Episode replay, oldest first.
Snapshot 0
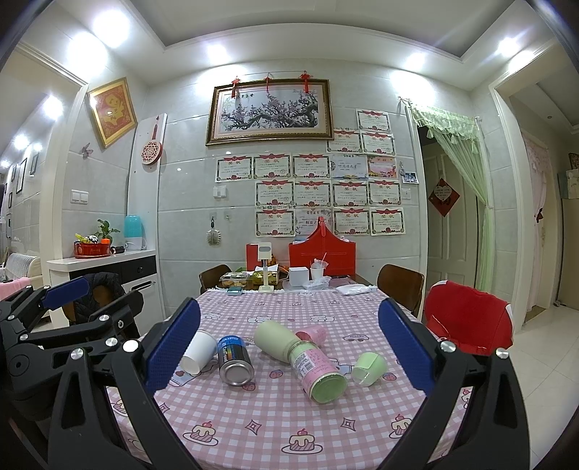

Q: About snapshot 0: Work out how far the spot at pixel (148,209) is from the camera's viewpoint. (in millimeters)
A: 1562
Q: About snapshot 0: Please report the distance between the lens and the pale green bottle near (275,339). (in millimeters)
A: 444
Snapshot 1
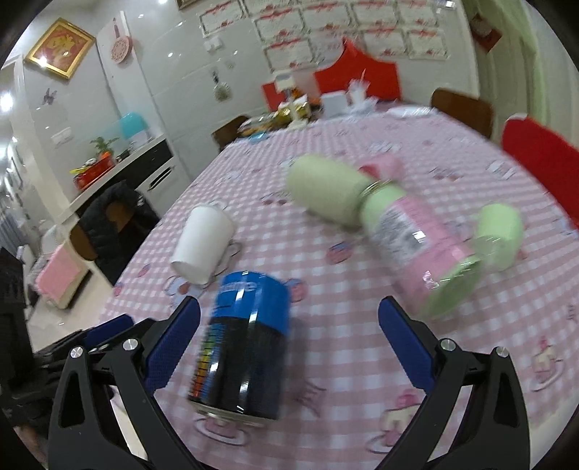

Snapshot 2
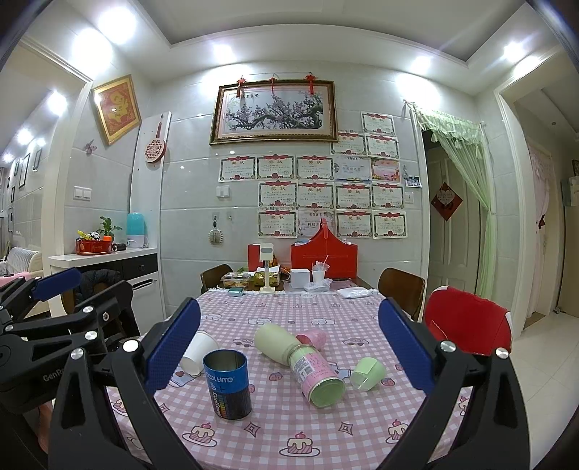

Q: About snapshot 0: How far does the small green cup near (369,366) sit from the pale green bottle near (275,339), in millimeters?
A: 207
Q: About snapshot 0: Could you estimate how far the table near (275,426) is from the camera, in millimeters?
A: 246
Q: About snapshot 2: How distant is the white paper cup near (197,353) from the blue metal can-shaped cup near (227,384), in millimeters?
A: 172
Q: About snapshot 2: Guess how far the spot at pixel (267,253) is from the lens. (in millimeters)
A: 1045
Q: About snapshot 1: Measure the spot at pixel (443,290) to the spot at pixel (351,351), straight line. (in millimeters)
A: 87
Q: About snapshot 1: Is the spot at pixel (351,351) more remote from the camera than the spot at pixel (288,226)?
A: Nope.
